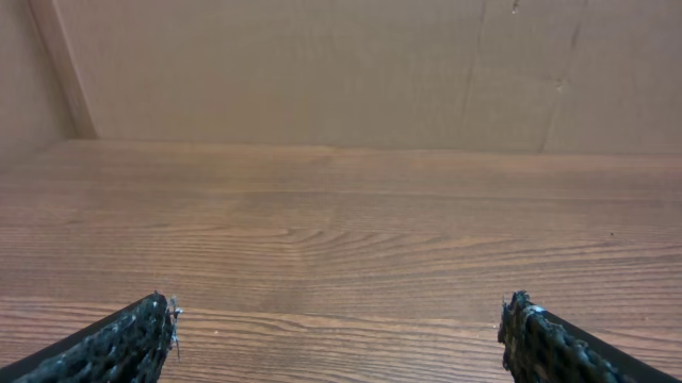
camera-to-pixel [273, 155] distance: 58.6 cm
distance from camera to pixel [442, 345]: 27.5 cm
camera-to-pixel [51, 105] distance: 62.1 cm
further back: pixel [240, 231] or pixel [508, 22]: pixel [508, 22]
